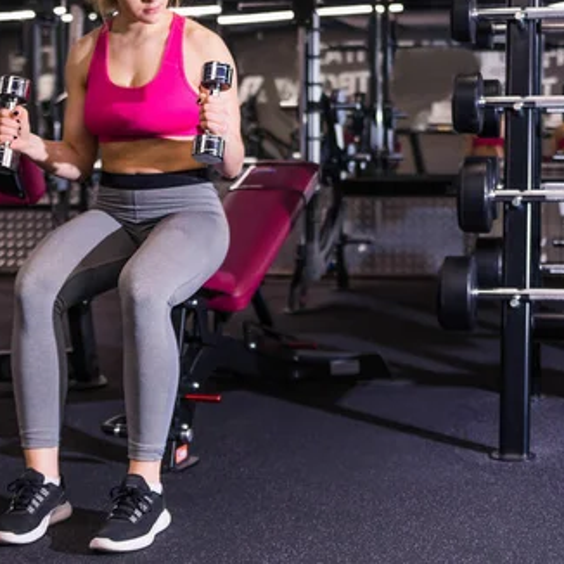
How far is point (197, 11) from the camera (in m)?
7.05
